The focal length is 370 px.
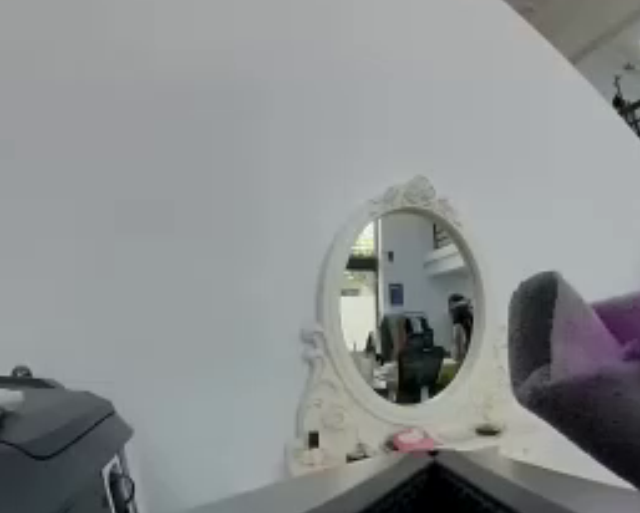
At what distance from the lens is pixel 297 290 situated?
3.223 feet

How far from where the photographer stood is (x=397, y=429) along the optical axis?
0.928m

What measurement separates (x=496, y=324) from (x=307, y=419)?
62.7 cm

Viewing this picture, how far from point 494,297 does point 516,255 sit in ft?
0.661

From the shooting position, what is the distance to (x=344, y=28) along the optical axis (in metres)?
1.141

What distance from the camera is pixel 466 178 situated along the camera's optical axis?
1.148m

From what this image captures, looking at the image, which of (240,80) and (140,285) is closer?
(140,285)

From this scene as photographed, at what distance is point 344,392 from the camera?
922 mm

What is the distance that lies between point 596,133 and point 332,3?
131.4cm

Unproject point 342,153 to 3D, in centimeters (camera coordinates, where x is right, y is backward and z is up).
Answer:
(5.7, -106.4, 29.4)

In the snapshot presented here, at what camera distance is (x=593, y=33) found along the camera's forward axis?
11.359ft

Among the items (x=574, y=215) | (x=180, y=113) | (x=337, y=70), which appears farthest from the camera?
(x=574, y=215)

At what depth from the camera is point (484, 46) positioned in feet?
4.268

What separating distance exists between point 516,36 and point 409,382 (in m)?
1.530

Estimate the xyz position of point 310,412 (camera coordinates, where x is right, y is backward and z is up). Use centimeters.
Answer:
(-3.6, -89.6, -37.9)

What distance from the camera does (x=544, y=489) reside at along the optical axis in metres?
0.069

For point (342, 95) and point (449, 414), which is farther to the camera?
point (342, 95)

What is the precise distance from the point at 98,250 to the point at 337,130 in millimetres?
691

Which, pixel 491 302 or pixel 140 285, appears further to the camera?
pixel 491 302

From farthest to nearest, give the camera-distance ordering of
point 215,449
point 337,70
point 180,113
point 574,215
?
point 574,215, point 337,70, point 180,113, point 215,449

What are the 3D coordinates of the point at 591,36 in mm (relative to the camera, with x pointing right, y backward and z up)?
(3173, -3503, 2870)

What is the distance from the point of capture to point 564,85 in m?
1.415

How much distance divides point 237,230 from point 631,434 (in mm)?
945
